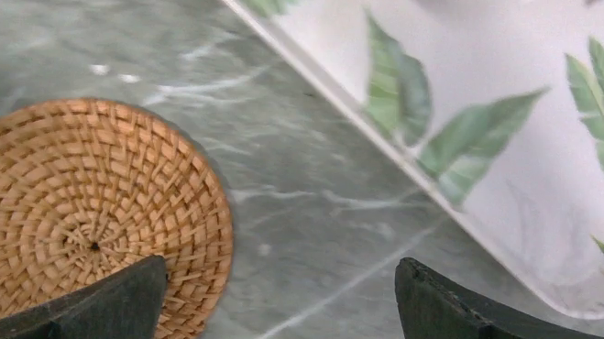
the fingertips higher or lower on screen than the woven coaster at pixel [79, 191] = lower
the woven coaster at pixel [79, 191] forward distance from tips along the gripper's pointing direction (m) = 0.02
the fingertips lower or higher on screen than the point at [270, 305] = higher
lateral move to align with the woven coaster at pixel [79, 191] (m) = left 0.08
